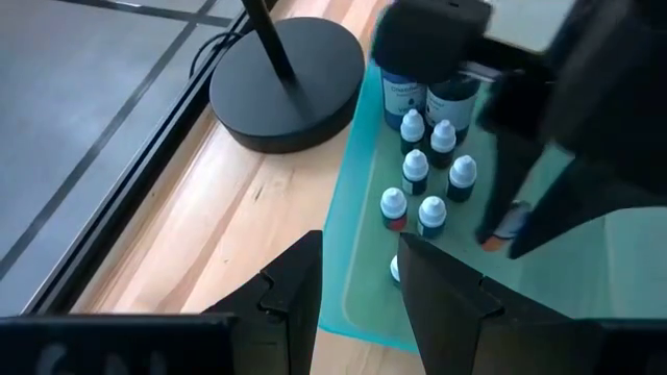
> how far ahead along the gripper direction is the translucent green tray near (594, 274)
Approx. 9.1 cm.
> You're looking through the wrist camera. How would you move to aim straight at the translucent green tray?
15.9 cm right and 7.1 cm down should do it.
> How far must the arm move sideways so the gripper is aligned with the white-capped bottle near (431, 207)?
Something like 5.2 cm right.
> What's the range from the camera to the white-capped bottle near (431, 207)?
Approximately 21.9 cm.
